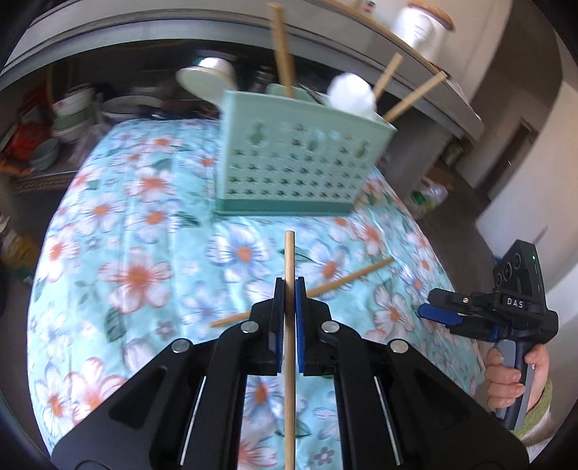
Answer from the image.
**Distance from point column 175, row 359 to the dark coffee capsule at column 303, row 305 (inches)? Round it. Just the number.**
Can't see any dark coffee capsule

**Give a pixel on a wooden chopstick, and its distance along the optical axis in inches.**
column 289, row 260, 5 in

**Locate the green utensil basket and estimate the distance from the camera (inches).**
column 299, row 162, 9 in

